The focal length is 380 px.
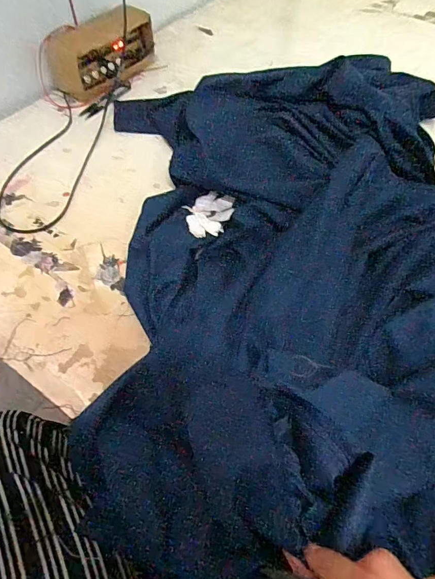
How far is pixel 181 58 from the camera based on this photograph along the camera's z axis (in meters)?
0.715

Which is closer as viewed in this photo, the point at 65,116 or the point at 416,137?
the point at 416,137

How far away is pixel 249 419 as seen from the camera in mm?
369

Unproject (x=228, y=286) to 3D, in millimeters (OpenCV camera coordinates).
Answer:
(12, -3, 418)

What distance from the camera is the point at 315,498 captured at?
0.329m

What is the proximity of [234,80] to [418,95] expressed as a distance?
26.6cm

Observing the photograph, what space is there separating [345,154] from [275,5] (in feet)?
2.089

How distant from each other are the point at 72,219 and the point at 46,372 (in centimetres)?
21.0

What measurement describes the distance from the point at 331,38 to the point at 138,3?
380 mm

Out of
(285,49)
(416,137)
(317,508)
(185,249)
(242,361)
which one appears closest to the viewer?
(317,508)

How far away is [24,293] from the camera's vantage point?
43.2 centimetres

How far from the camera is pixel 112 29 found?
654mm

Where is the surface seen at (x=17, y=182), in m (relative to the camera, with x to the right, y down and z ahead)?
(-0.279, -0.148, 0.529)

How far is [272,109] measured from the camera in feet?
1.815

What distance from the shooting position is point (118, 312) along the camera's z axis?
1.376ft

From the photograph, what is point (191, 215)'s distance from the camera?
48.2 centimetres

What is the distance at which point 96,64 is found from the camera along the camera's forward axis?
633 millimetres

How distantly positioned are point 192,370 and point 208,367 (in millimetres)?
17

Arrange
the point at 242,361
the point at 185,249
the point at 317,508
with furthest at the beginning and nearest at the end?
the point at 185,249 → the point at 242,361 → the point at 317,508

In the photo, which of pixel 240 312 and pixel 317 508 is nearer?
pixel 317 508

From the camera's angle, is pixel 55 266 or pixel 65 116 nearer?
pixel 55 266

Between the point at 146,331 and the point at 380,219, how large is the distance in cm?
29.7

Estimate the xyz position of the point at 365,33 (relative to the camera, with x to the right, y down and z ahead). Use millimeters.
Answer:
(295, -509, 771)
